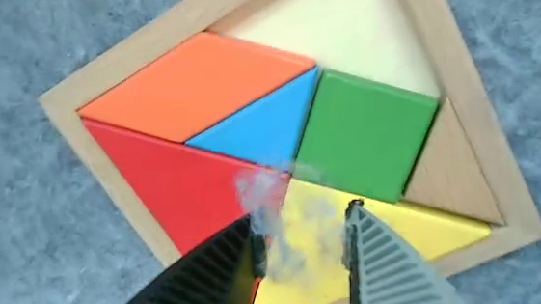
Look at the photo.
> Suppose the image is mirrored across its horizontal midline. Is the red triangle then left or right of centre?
left
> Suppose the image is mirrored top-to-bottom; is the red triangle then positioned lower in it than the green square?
no
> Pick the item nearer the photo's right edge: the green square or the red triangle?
the green square
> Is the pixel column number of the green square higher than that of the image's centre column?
yes
